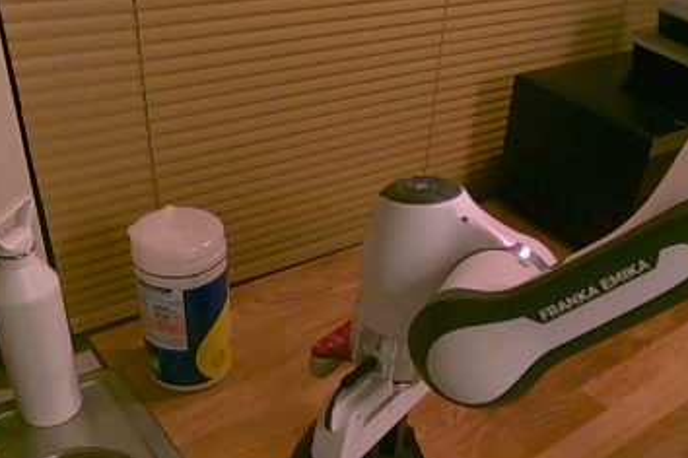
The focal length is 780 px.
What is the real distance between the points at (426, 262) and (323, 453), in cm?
20.0
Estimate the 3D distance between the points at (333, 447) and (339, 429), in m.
0.02
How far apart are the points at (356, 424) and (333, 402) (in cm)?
3.3
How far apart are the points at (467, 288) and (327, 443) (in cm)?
20.9
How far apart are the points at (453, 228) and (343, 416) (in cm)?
19.1
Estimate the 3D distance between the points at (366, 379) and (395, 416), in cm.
7.7
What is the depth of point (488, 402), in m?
0.58
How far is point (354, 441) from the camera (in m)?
0.69
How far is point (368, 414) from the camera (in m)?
0.70
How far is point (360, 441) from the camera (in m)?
0.70
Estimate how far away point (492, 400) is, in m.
0.58
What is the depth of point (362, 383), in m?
0.69
